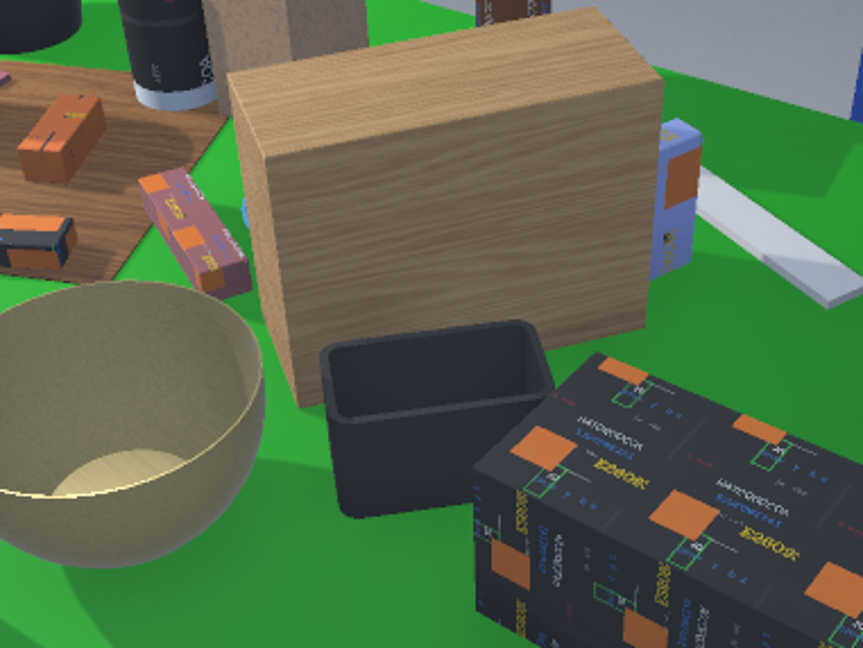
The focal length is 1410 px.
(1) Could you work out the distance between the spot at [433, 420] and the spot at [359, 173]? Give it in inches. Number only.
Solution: 5.1
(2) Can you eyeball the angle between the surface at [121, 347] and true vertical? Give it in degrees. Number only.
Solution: 18
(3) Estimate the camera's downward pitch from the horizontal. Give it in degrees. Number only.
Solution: 38
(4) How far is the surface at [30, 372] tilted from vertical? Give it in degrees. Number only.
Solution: 17
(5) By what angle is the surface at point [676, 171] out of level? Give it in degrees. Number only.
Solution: 90
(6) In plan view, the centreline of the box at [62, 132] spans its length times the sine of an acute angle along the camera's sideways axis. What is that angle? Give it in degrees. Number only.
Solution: 13
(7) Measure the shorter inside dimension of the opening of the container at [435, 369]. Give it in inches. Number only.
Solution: 2.2
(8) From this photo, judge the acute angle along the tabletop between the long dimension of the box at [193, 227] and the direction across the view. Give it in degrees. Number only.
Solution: 64
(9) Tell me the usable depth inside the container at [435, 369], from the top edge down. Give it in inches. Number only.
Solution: 2.4
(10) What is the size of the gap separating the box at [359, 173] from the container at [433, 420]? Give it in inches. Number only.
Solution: 1.2
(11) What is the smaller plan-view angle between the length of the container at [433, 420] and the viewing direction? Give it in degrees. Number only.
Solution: 83
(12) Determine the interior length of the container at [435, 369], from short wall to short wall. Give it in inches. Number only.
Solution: 4.0
